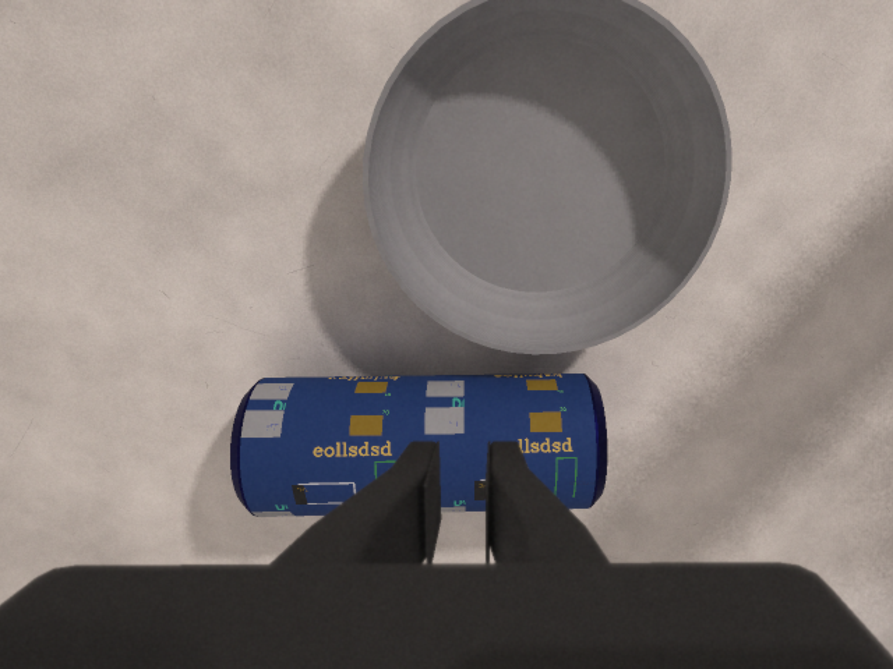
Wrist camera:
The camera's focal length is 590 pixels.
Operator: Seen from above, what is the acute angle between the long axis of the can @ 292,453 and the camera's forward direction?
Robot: 84°
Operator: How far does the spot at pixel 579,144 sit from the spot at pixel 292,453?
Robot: 0.146 m
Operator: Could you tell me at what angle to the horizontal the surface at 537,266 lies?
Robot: 0°
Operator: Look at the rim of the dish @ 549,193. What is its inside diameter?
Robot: 0.112 m
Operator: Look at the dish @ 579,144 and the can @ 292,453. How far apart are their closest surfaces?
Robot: 0.016 m
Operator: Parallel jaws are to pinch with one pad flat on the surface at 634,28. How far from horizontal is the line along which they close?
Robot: 27°
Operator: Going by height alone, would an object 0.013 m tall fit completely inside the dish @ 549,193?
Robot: yes
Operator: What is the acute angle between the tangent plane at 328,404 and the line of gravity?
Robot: 21°
